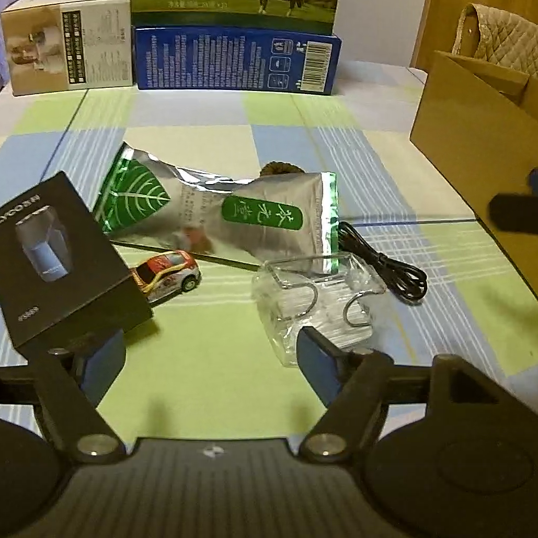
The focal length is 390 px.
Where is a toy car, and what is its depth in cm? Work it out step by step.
Position in the image: (166, 273)
Edges: (159, 254), (172, 292)
Apparent span = √((172 − 159)² + (292 − 254)²) = 40 px
True span ≈ 2.8 cm
Distance from the camera = focal length × true span / apparent span = 390 × 2.8 / 40 = 27.3 cm
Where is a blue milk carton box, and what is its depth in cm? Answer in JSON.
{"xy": [244, 59], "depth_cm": 48.3}
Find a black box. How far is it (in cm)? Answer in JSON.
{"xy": [61, 283], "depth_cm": 20.7}
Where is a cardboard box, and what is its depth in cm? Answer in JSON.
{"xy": [67, 40], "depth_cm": 44.5}
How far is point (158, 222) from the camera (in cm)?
29.1
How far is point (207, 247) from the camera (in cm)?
28.8
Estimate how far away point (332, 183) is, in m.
0.301
